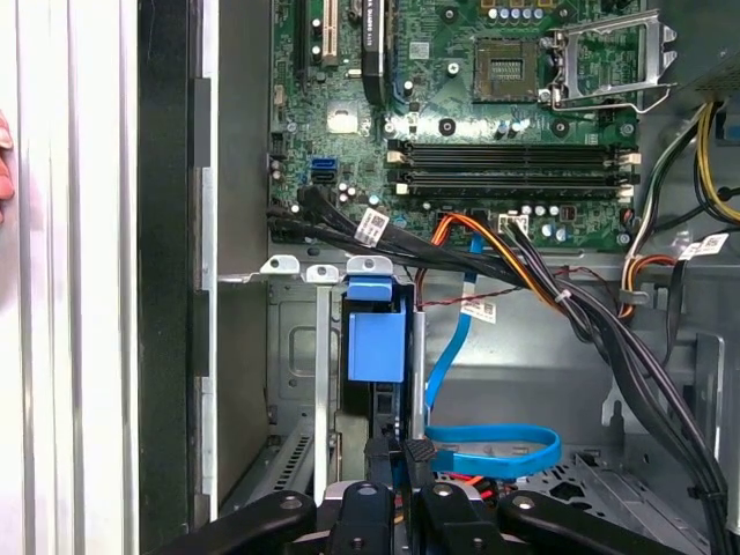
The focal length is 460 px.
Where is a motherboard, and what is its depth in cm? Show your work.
Position in the image: (414, 109)
Opposite edges: (270, 118), (637, 126)
Apparent size = √((637 − 270)² + (126 − 118)²) = 367 px
Real size ≈ 24.7 cm
Depth = focal length × real size ÷ apparent size = 460 × 24.7 ÷ 367 = 31.0 cm
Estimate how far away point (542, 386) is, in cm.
33.1
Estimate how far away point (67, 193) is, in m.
0.347
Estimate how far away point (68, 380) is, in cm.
35.1
